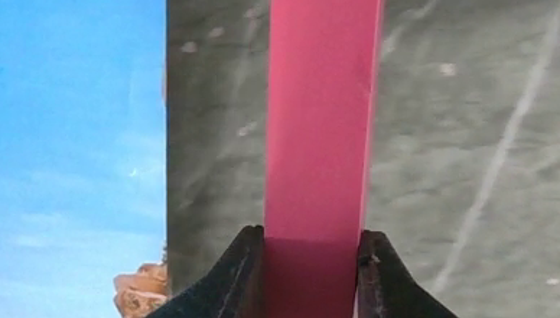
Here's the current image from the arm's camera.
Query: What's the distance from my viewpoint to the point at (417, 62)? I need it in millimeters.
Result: 226
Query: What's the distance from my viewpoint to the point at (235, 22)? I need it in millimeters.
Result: 219
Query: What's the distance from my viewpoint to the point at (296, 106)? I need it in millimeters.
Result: 122
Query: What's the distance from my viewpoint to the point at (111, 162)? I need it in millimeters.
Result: 237
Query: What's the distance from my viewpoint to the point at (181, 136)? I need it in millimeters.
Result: 233
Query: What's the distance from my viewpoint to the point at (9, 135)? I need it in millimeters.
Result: 233
